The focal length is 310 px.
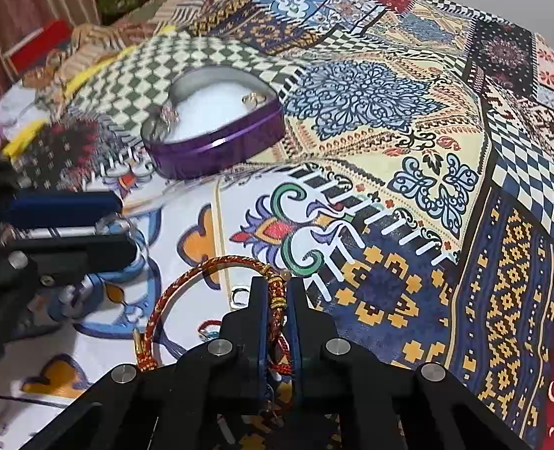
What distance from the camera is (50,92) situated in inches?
22.45

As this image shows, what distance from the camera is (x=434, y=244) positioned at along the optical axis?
144 mm

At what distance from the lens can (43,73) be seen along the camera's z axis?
2.033 feet

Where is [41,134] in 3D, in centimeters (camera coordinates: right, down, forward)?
(-28.1, -10.5, 27.6)

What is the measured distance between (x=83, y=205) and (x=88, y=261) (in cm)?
2.9

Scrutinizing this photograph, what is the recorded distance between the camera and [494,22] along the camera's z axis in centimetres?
42.3

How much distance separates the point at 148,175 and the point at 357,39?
0.367m

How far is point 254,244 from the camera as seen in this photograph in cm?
13.9

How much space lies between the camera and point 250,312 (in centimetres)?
9.8

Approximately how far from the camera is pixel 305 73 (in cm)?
24.9

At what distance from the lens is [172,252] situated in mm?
138

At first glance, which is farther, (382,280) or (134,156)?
(134,156)

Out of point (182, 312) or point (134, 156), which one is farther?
point (134, 156)

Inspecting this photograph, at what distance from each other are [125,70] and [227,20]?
0.601 ft

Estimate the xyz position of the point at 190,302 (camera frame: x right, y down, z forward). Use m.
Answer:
(-0.037, 0.033, 0.124)

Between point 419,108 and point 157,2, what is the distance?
1112mm

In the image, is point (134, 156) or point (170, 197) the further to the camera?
point (134, 156)
